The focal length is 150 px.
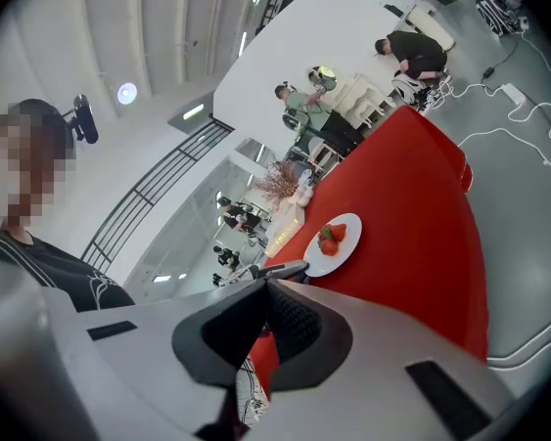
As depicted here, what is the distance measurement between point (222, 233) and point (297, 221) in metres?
5.338

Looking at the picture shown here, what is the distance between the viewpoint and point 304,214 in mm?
594

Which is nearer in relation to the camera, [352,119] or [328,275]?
[328,275]

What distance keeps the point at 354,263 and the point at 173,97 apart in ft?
19.903

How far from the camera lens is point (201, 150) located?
11.035ft

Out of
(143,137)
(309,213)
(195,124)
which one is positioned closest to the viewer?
(309,213)

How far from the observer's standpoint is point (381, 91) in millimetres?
1513

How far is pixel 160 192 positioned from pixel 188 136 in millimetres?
1770

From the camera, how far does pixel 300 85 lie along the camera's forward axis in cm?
212.4

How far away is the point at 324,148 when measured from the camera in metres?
2.059

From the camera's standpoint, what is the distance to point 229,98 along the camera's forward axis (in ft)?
9.484

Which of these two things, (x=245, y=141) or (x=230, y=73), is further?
(x=245, y=141)

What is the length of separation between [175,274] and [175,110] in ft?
17.526

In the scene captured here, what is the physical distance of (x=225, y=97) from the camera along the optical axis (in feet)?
9.518

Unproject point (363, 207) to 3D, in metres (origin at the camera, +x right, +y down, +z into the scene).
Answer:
(0.177, -0.024, 0.274)

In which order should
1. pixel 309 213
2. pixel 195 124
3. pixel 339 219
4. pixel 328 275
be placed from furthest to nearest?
pixel 195 124, pixel 309 213, pixel 339 219, pixel 328 275

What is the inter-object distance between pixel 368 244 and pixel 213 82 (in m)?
6.786

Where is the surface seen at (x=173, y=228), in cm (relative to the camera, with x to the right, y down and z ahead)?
(-242.1, 21.9, 309.1)

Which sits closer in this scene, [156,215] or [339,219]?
[339,219]

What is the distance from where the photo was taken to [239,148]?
12.041 feet

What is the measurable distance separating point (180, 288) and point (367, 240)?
615.3 cm

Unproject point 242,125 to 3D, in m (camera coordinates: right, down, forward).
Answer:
(-0.895, -2.588, 3.504)

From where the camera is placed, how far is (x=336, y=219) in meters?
0.318
